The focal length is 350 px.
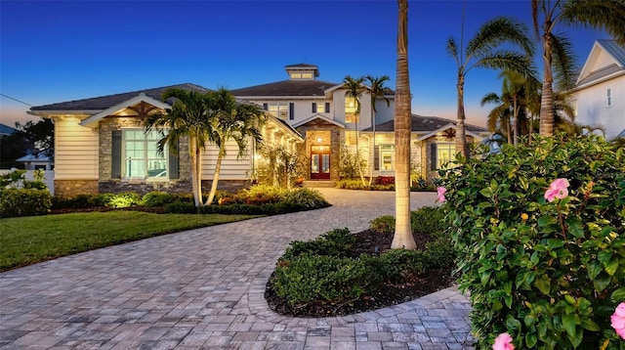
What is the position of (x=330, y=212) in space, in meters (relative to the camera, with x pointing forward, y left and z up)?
(12.19, -0.62, -1.30)

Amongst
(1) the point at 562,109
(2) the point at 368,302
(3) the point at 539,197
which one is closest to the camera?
(3) the point at 539,197

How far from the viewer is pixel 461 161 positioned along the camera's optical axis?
8.43 ft

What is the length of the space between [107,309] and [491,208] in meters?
4.03

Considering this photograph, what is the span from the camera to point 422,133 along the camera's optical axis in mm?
23203

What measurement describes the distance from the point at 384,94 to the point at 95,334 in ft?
78.4

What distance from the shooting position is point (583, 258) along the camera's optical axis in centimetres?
160

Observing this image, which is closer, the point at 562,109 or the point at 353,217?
the point at 353,217

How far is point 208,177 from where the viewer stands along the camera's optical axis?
1461 centimetres

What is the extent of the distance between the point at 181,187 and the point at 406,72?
10825 millimetres

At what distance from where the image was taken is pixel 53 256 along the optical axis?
638cm

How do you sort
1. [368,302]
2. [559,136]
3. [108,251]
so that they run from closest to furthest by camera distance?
1. [559,136]
2. [368,302]
3. [108,251]

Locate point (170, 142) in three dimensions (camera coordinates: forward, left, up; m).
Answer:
(11.45, 4.61, 1.06)

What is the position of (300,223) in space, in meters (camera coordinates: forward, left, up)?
(10.03, 0.35, -1.37)

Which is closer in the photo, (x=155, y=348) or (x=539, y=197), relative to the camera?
(x=539, y=197)

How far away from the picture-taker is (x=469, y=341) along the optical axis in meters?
3.07

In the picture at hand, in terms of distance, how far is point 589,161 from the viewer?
2.21m

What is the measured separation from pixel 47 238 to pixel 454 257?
8.37 meters

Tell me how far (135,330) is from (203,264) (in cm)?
245

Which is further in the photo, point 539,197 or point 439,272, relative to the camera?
point 439,272

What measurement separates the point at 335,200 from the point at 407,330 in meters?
12.6

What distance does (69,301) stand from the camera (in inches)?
165

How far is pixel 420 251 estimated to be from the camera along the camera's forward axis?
5.20 metres
